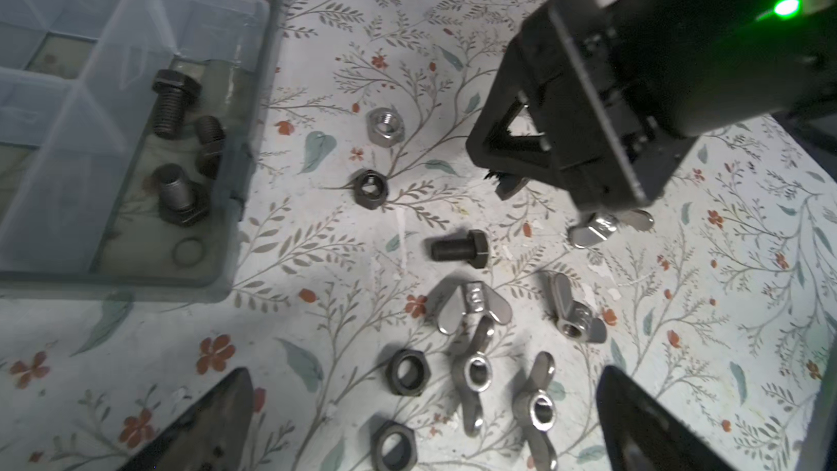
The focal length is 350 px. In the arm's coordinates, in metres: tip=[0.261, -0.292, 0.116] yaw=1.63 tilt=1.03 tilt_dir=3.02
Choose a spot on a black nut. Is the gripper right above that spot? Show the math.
Black nut: pixel (405, 388)
Spot straight below the gripper: (363, 399)
Offset right in the picture ≈ 0.019 m
Offset up in the picture ≈ 0.004 m
Picture right, in the arm's axes = (cos(yaw), sin(yaw)) = (cos(1.63), sin(1.63)) = (-0.059, 0.998)
Picture up, in the arm's axes = (-sin(yaw), cos(yaw)) = (-0.998, -0.059)
Move = offset right * picture right + offset up * picture up = 0.019 * (-0.059, 0.998) + 0.004 * (-0.998, -0.059) = (-0.005, 0.019) m
Goal = tip + move = (0.261, -0.292) + (-0.005, 0.019) = (0.256, -0.273) m
Length of the move = sqrt((-0.005)^2 + 0.019^2) = 0.01965 m
Lined up (within 0.02 m)? 0.01965 < 0.02, so yes
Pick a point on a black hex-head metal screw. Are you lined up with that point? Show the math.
Black hex-head metal screw: pixel (175, 87)
Spot straight below the gripper: (363, 399)
Offset right in the picture ≈ -0.124 m
Offset up in the picture ≈ 0.144 m
Picture right, in the arm's axes = (cos(yaw), sin(yaw)) = (cos(1.63), sin(1.63)) = (-0.059, 0.998)
Picture up, in the arm's axes = (-sin(yaw), cos(yaw)) = (-0.998, -0.059)
Move = offset right * picture right + offset up * picture up = -0.124 * (-0.059, 0.998) + 0.144 * (-0.998, -0.059) = (-0.136, -0.132) m
Goal = tip + move = (0.261, -0.292) + (-0.136, -0.132) = (0.125, -0.424) m
Length of the move = sqrt((-0.136)^2 + (-0.132)^2) = 0.190 m
Lined up (within 0.02 m)? 0.190 >= 0.02, so no
